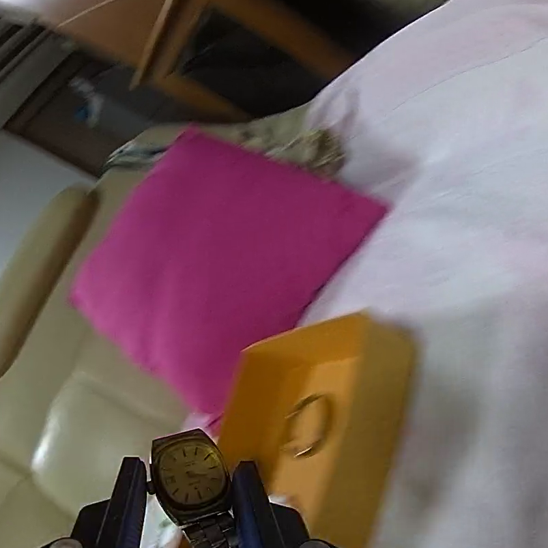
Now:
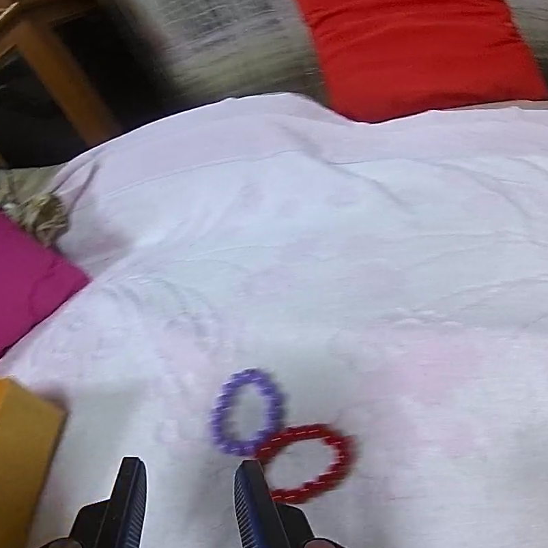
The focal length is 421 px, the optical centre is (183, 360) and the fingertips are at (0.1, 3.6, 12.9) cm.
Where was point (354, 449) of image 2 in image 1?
out of view
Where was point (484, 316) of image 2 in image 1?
out of view
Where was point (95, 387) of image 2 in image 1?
[441, 314]
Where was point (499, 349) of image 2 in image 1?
out of view
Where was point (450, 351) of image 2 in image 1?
out of view
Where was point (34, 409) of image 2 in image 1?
[390, 344]
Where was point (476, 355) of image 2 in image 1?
out of view
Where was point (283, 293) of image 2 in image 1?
out of view
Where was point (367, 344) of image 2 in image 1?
out of view
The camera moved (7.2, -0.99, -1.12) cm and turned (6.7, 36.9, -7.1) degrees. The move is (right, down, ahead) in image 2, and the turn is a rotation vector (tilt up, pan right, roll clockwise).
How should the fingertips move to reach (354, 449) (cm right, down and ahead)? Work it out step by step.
In image 1: out of view, so can't triangulate
Depth by eye ≈ 22.1 cm
Right of the camera ≈ 9.7 cm
Down from the camera ≈ 5.0 cm
From the fingertips = (right, down, depth) - fingertips = (9.7, 5.0, 22.1) - (0.1, 3.6, 12.9) = (9.6, 1.4, 9.2) cm
Would closing now pinch that exact spot? no
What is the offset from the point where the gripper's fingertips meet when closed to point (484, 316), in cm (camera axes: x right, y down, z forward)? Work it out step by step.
In image 1: out of view, so can't triangulate
Depth by eye ≈ 21.2 cm
Right of the camera ≈ 18.8 cm
Down from the camera ≈ -2.8 cm
From the fingertips = (right, down, depth) - fingertips = (18.8, -2.8, 21.2) - (0.1, 3.6, 12.9) = (18.7, -6.4, 8.3) cm
Would closing now pinch that exact spot? no
